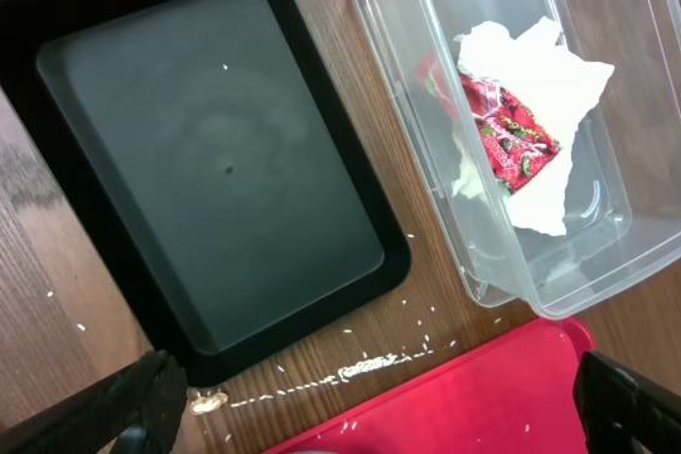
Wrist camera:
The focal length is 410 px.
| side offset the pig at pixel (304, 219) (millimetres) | Not found |
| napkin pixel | (550, 76) |
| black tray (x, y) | (216, 189) |
